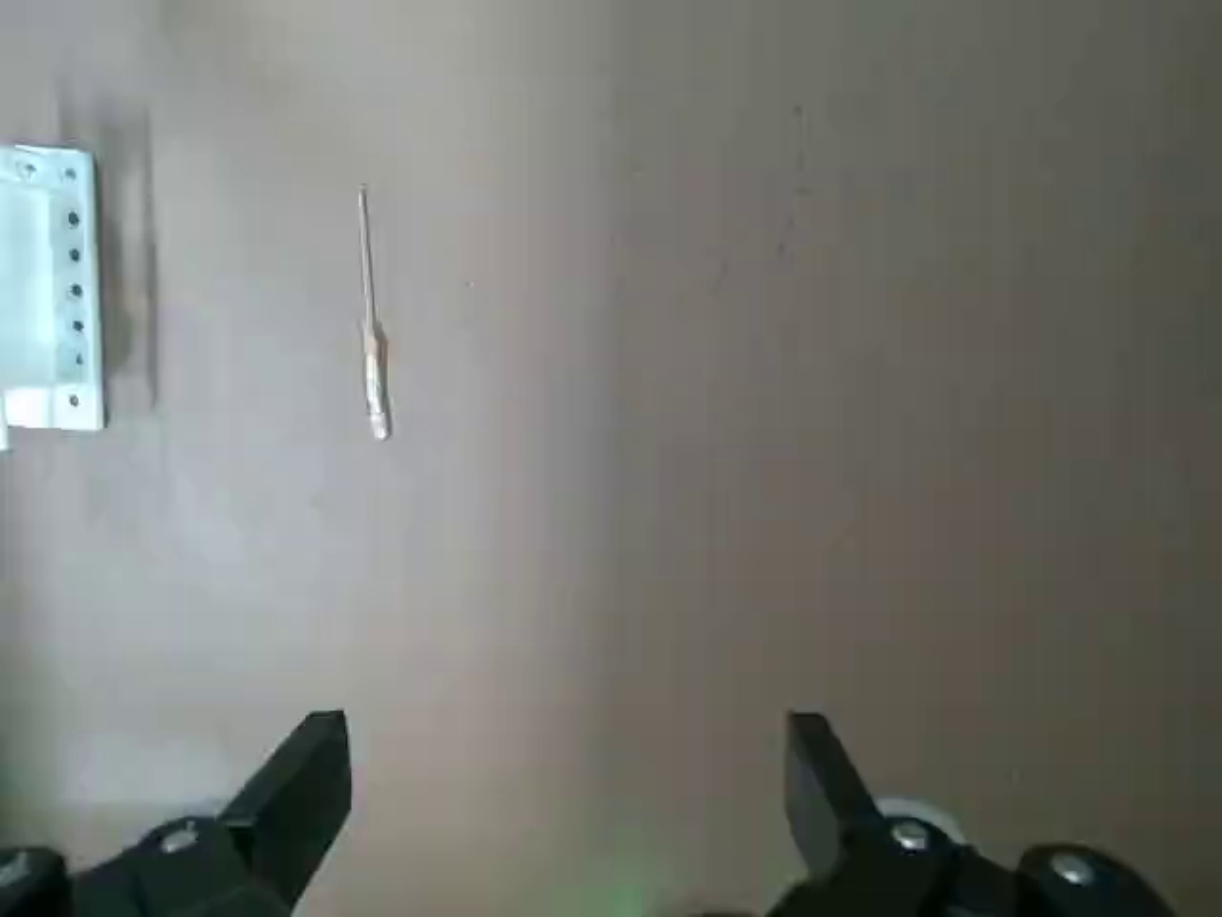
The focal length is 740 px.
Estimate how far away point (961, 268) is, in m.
0.542
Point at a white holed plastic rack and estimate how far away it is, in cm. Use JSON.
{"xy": [48, 190], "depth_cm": 57.5}
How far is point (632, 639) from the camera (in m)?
0.616
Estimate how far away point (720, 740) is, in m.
0.627
